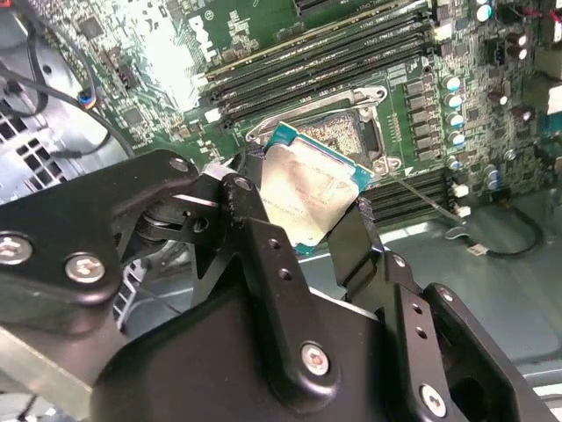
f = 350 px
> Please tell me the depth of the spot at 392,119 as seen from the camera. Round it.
24 centimeters
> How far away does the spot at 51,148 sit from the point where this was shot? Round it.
27 centimeters
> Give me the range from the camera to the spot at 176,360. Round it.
6 centimeters
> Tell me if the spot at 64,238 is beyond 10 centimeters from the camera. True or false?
false
